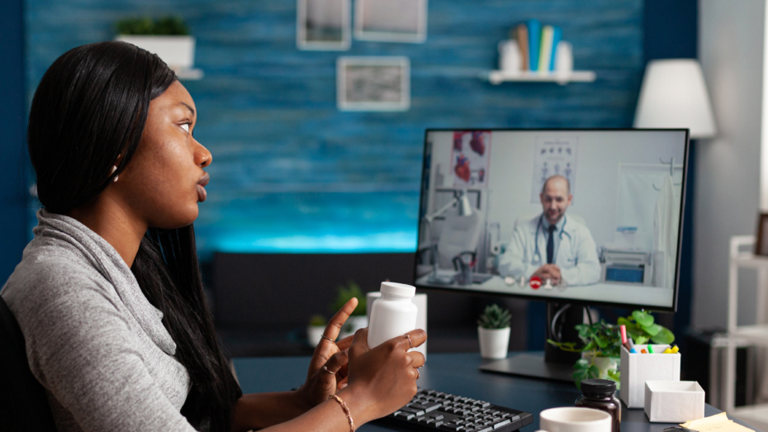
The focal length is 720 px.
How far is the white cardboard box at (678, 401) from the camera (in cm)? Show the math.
Endpoints: (644, 401), (705, 401)
True span ≈ 10.0 cm
Span in pixels = 705 - 644 = 61 px
Distance = focal length · true span / span in pixels = 720 · 10.0 / 61 = 118.0 cm
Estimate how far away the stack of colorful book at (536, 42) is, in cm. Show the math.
Endpoints: (534, 18), (534, 71)
True span ≈ 30.0 cm
Span in pixels = 71 - 18 = 53 px
Distance = focal length · true span / span in pixels = 720 · 30.0 / 53 = 407.5 cm
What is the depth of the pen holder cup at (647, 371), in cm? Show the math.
Endpoints: (642, 344), (642, 407)
True span ≈ 11.0 cm
Span in pixels = 407 - 344 = 63 px
Distance = focal length · true span / span in pixels = 720 · 11.0 / 63 = 125.7 cm
